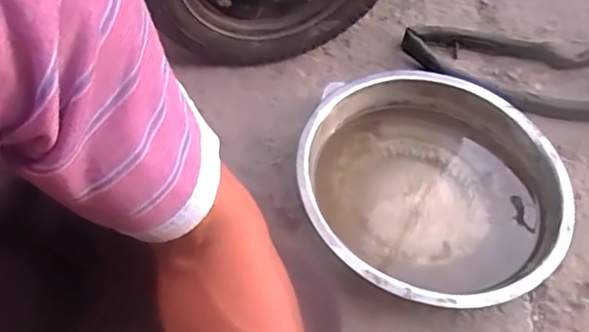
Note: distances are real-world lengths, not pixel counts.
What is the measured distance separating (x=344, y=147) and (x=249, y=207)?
1.666ft

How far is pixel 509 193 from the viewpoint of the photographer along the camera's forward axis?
2.903 feet

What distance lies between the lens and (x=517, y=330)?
80.2 centimetres

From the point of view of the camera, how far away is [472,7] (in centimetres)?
124.4

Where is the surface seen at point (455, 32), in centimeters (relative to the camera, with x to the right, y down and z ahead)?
(31.3, -26.0, 112.6)

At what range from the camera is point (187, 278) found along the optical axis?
38.2cm

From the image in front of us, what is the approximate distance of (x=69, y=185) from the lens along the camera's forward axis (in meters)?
0.292

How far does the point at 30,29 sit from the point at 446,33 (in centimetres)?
102.5

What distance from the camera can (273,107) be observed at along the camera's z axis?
1004mm

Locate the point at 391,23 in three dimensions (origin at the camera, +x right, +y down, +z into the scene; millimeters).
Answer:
(199, -293, 1180)

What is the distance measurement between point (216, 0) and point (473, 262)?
0.569 m

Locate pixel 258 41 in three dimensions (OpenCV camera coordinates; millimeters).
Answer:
(-65, -224, 1009)

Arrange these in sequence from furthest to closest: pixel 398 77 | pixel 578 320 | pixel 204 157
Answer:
pixel 398 77, pixel 578 320, pixel 204 157

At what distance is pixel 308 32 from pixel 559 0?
0.605 metres

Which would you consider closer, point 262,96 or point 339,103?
point 339,103

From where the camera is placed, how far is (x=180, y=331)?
38.2 cm

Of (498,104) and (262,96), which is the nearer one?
(498,104)

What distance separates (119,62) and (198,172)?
0.334ft

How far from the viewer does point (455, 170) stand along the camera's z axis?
917 mm

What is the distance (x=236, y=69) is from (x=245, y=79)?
29mm

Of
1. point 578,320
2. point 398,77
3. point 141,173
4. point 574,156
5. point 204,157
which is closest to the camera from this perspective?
point 141,173

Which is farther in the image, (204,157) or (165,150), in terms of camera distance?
(204,157)

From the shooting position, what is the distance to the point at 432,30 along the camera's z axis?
3.708ft
